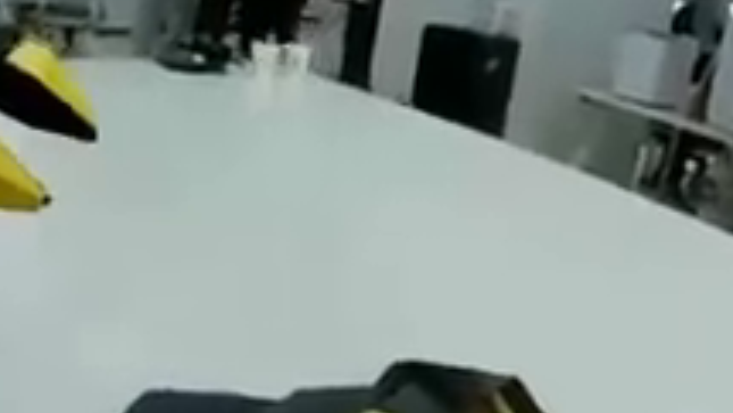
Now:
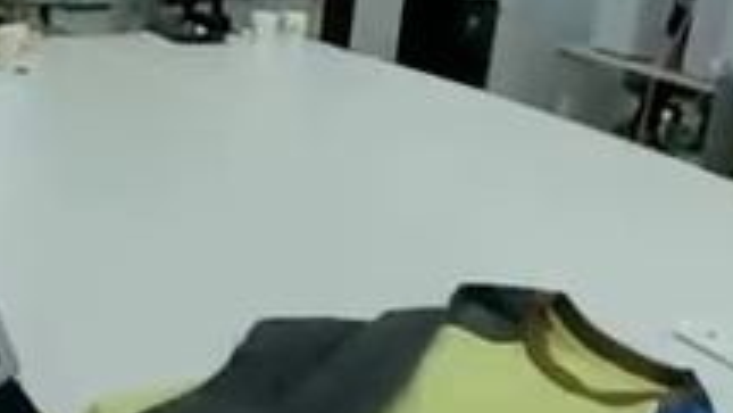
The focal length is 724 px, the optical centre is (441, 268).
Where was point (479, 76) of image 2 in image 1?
[495, 120]
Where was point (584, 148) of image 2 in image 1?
[588, 201]
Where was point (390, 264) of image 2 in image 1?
[329, 328]
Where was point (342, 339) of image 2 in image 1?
out of view
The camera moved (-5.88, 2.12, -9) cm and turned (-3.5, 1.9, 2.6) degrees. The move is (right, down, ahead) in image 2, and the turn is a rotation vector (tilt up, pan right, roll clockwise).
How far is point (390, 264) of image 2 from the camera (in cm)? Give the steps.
Match in image 1: (329, 328)
Lens distortion: small
Corrected for the turn = (329, 328) rotated by (3.5, -1.9, -2.6) degrees = (307, 289)
Disparity in x = 307 - 390 = -83 px
Pixels from centre = 307 - 441 = -134 px
Depth = (focal length * move right - pixels from centre * move ahead) / disparity = (724 * (-5.88) - (-134) * (-9)) / (-83) = (-4257.12 - 1206) / (-83) = -5463.12 / (-83) = 65.8 cm
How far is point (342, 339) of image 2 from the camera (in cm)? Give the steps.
Match in image 1: out of view, so can't triangulate
Depth: about 48.3 cm
